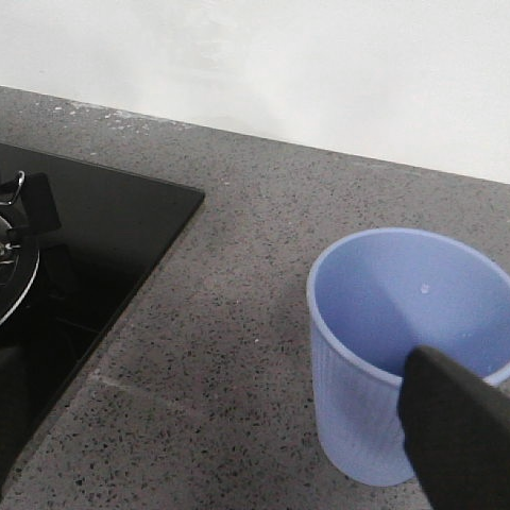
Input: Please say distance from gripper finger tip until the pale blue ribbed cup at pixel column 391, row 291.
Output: 14.2 centimetres.
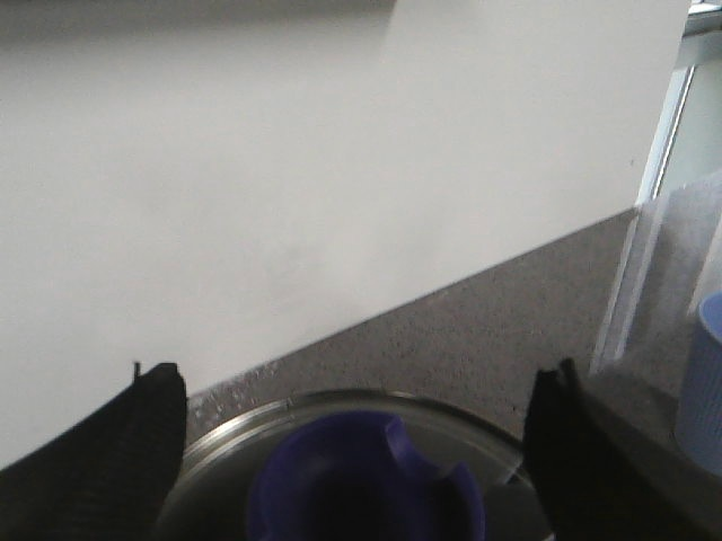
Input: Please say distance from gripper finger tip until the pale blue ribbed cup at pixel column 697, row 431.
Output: 38.4 centimetres.
